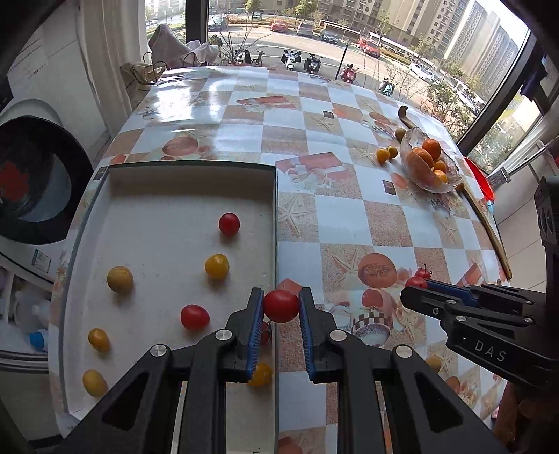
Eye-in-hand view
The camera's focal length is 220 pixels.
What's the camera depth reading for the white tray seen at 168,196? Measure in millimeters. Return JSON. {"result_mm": 218}
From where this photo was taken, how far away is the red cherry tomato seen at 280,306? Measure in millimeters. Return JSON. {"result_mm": 110}
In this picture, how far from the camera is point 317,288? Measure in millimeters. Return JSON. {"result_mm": 203}
